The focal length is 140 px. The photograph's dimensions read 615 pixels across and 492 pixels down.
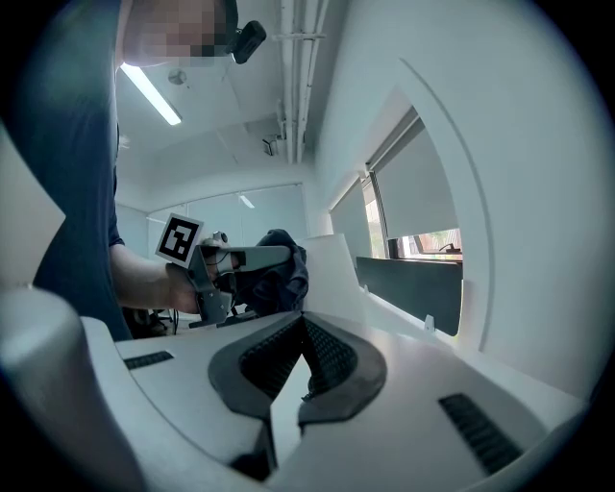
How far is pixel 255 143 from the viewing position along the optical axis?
2541mm

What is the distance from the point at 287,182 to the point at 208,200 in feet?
5.39

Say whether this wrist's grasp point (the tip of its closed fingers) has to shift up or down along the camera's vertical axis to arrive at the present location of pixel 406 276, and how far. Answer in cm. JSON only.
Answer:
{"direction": "down", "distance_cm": 9.2}

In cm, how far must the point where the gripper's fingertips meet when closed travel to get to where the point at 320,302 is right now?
13.1

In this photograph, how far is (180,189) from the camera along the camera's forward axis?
242.3cm

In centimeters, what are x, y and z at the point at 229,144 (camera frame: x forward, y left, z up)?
(248.7, 163.4, 206.9)

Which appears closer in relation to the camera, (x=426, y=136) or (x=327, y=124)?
(x=426, y=136)

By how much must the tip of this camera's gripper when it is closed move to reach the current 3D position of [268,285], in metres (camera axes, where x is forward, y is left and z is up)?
(0.099, 0.050, -0.010)

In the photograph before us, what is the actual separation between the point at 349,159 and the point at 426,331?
4.131 ft

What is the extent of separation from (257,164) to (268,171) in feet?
0.96

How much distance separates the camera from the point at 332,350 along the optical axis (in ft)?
0.23

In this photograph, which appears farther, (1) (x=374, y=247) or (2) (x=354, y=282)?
(1) (x=374, y=247)

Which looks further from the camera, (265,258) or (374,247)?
(374,247)

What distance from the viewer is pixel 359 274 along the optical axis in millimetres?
1092

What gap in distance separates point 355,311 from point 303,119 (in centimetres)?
225.8

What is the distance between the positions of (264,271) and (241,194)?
285.2cm

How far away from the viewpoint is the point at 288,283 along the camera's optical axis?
0.20 metres

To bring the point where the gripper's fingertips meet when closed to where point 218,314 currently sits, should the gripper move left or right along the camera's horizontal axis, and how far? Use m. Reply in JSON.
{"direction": "left", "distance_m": 0.117}

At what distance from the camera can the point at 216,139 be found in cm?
244.9

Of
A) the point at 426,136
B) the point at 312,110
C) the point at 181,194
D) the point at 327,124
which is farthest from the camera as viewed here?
the point at 181,194

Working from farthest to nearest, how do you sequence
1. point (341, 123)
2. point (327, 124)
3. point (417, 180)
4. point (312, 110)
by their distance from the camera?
point (312, 110) → point (327, 124) → point (341, 123) → point (417, 180)

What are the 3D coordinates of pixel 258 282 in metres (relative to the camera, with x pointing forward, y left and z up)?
(0.202, 0.072, -0.057)

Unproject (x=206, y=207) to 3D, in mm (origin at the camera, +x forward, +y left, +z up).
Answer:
(2502, 2003, 717)

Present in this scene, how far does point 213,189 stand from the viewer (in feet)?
8.24

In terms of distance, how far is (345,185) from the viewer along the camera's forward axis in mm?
1540

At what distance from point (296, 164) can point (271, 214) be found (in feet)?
3.77

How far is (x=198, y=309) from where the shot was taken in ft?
0.55
